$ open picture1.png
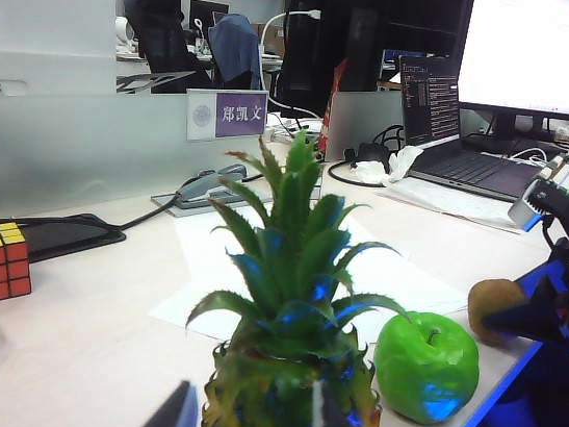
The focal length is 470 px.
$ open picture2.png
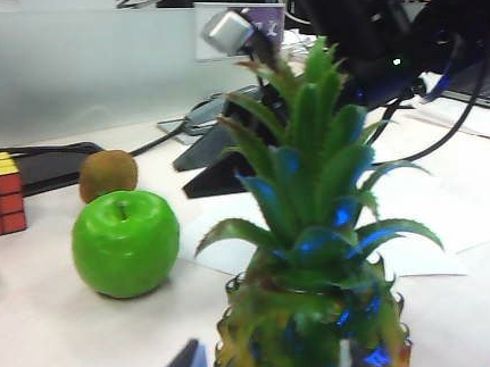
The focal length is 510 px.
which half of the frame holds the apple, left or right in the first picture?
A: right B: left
A
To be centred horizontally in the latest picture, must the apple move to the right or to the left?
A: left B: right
B
